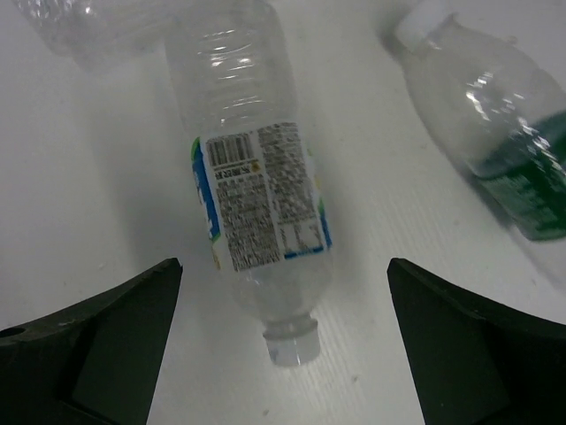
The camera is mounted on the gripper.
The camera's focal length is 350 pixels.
Estimate how far from the lens the dark-green-labelled bottle near column 504, row 115 is. -> Roughly 207 millimeters
Point column 81, row 233 is less than 500 millimeters from camera, true? -> Yes
Find the depth of point column 367, row 409. -> Roughly 237 millimeters
Determine the distance from point column 276, row 244 to the dark-green-labelled bottle near column 504, row 115. -> Roughly 160 millimeters
